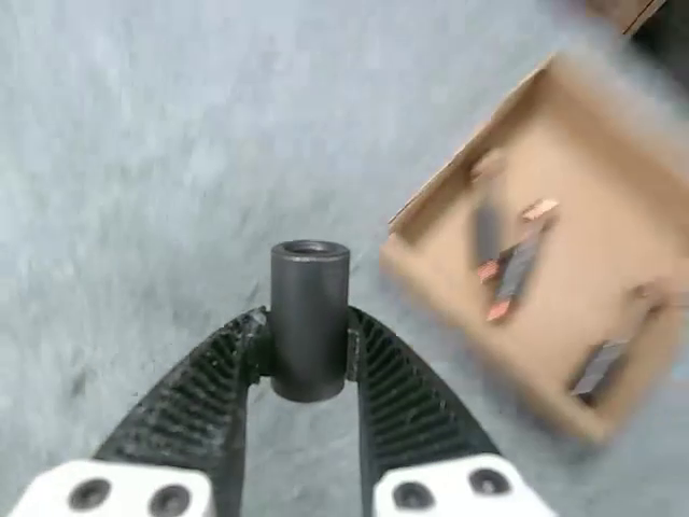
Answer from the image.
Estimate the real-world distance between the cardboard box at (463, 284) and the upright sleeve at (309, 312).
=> Around 190 millimetres
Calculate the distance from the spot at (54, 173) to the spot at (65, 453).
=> Around 159 millimetres
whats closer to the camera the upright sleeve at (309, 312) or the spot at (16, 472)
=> The upright sleeve at (309, 312)
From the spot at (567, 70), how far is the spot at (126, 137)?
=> Around 264 millimetres
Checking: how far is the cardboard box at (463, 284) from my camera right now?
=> Around 292 millimetres
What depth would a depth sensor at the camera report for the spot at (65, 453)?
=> Around 261 millimetres
